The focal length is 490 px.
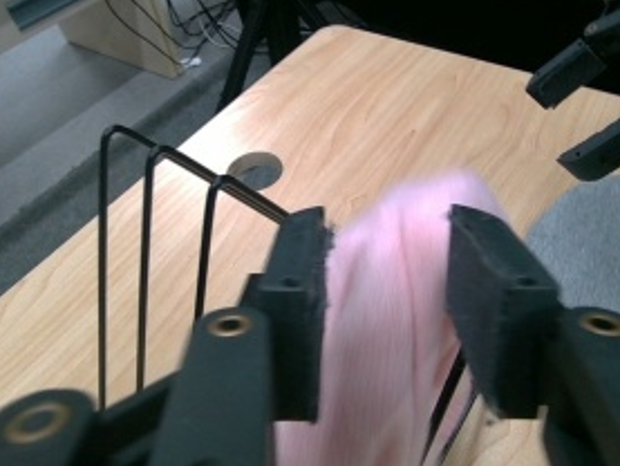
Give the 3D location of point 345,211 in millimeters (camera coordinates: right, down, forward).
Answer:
(29, -17, 382)

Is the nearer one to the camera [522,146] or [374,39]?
[522,146]

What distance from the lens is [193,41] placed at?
1.73 meters

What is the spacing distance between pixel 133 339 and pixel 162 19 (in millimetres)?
1392

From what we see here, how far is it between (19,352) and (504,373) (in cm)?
34.9

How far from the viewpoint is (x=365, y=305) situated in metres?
0.10

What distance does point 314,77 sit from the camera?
1.658 ft

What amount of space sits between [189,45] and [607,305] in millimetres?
1698

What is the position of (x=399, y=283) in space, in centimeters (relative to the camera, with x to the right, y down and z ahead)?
(1.9, 1.0, 9.9)

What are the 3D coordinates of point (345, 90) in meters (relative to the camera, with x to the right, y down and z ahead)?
(0.037, -0.144, 0.485)

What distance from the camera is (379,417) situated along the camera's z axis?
0.10 metres

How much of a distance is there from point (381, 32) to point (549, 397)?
1.61m

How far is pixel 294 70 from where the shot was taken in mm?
517

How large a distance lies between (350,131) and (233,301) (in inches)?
7.79

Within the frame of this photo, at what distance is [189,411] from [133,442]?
0.02 meters

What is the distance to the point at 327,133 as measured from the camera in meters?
0.45

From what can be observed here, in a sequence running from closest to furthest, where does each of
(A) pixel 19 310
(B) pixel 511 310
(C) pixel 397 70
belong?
(B) pixel 511 310, (A) pixel 19 310, (C) pixel 397 70

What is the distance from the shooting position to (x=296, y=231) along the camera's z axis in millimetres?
98

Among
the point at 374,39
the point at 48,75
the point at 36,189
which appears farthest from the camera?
the point at 48,75

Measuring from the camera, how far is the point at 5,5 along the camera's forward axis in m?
1.13

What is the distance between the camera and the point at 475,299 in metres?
0.08

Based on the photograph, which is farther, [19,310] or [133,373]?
[19,310]

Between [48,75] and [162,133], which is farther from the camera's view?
[48,75]
